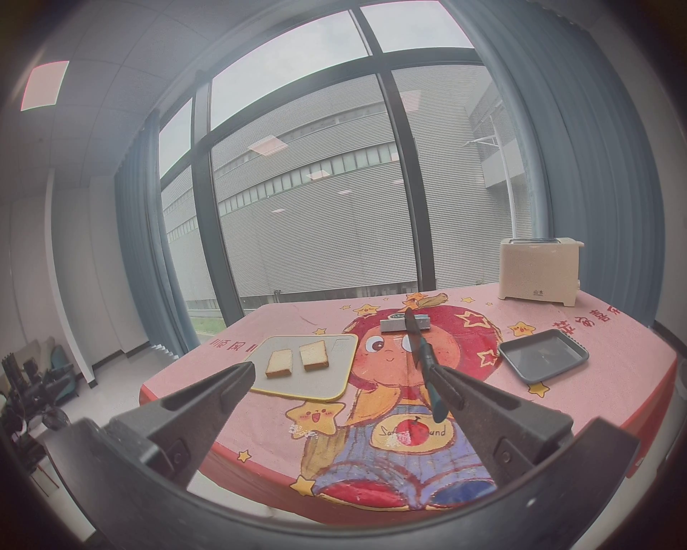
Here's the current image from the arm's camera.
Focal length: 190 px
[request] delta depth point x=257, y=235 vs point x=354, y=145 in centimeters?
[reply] 32.0 cm
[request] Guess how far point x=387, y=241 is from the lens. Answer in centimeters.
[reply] 101.6 cm
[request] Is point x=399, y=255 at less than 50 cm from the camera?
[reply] No
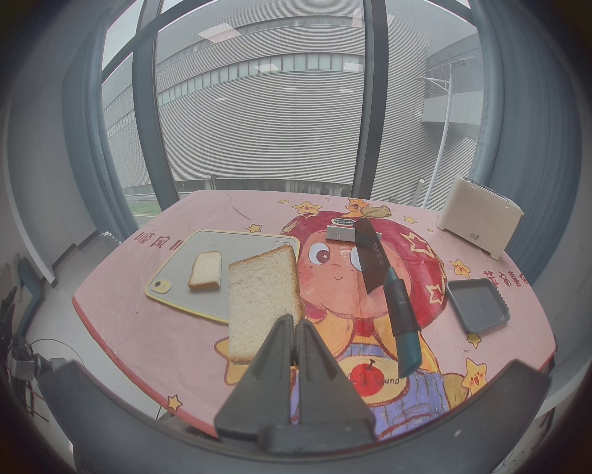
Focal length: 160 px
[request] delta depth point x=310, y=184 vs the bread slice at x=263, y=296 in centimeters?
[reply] 87.7 cm
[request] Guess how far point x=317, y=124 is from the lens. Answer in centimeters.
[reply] 83.5 cm
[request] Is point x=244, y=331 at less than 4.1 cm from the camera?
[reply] No
